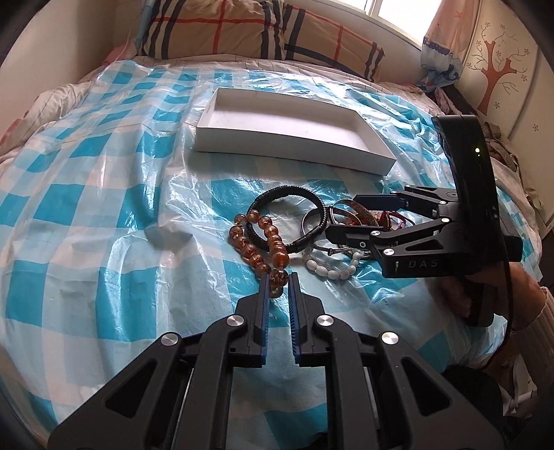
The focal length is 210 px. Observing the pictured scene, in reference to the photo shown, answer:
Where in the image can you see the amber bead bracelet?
(273,242)

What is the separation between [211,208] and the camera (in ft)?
0.653

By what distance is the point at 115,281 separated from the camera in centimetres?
12.3

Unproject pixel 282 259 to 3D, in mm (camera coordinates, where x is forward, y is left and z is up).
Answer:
(142, -5, -23)

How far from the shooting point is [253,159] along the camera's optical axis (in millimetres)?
260

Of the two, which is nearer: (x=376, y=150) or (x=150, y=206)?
(x=150, y=206)

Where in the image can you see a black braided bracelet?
[287,190]

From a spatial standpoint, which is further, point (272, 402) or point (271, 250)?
point (271, 250)

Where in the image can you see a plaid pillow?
[260, 31]

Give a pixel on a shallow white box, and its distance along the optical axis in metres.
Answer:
[294,152], 0.267 metres

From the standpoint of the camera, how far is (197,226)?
0.168 metres

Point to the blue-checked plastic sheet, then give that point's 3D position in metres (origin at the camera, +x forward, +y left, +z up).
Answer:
[103, 207], at (0.167, 0.177, 0.018)

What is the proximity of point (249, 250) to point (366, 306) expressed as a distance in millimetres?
103

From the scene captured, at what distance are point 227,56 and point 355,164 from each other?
2.537ft

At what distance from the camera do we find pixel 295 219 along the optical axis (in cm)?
21.2

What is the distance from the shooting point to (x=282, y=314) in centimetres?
12.5

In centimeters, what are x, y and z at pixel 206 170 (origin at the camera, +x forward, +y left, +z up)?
(23.1, 7.9, 6.3)

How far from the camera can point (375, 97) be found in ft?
2.157

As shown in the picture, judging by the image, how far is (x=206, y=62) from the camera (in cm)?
61.8

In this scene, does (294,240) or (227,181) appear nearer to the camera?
(294,240)

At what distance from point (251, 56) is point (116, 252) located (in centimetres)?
92.0

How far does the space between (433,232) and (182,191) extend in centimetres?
22.7
